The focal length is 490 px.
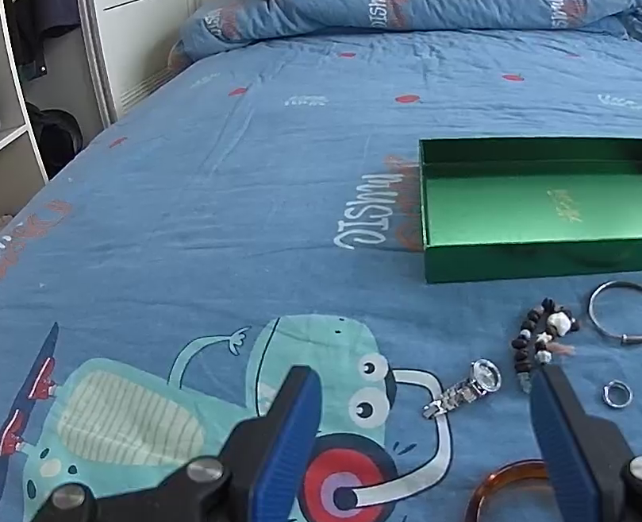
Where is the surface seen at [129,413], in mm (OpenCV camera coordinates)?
(-150, 114, 341)

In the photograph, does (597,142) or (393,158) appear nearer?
(597,142)

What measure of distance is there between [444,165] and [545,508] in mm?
406

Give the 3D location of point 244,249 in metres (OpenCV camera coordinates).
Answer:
(-0.076, -0.010, 0.473)

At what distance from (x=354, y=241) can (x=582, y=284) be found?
0.207 metres

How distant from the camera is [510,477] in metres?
0.245

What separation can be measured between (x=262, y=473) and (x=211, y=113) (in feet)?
2.869

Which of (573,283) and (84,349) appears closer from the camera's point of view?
(573,283)

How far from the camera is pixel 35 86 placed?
1.423 meters

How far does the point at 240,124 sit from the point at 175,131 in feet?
0.452

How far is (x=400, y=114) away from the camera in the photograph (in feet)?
2.363

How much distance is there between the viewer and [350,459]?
0.925 feet

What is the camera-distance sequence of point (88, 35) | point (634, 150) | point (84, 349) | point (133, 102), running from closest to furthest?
point (84, 349), point (634, 150), point (88, 35), point (133, 102)

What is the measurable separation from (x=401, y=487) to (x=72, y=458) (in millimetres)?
240

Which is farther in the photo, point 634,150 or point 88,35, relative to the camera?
point 88,35

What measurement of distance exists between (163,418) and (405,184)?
0.347 m

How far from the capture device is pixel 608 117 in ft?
2.107

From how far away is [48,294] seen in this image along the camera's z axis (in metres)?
0.486

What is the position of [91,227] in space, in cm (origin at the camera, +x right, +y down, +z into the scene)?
(-30.2, -4.0, 58.6)

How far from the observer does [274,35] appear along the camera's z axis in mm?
1388

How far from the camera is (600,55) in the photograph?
1008 millimetres

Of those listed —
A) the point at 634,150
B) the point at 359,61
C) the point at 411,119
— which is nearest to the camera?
the point at 634,150

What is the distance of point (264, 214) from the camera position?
0.520 meters
